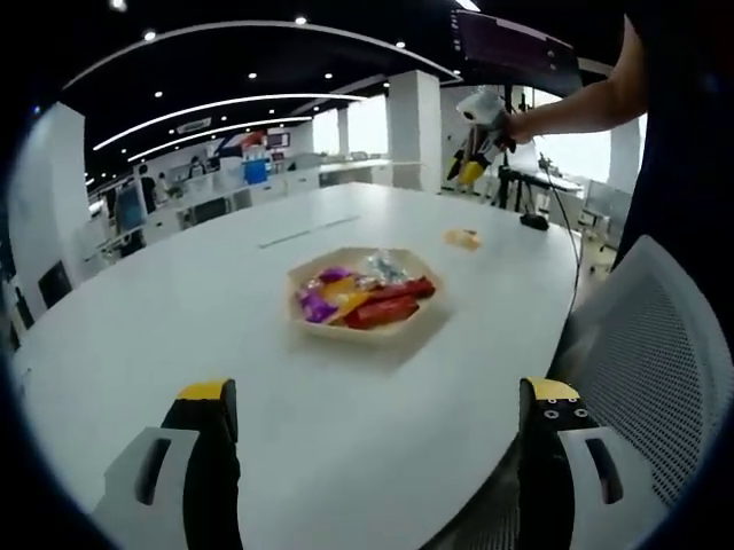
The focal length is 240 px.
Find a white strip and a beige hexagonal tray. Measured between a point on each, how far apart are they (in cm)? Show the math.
White strip: pixel (291, 119), depth ≈ 540.8 cm
Beige hexagonal tray: pixel (348, 257), depth ≈ 40.0 cm
Offset in the image plane ≈ 495.4 cm
Depth offset = 540.8 - 40.0 = 500.8 cm
Total distance = √(offset in the image plane² + depth offset²) = √(495.4² + 500.8²) = 704.4 cm
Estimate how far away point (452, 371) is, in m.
0.216
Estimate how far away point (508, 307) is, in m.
0.296
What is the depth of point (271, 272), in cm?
41.5
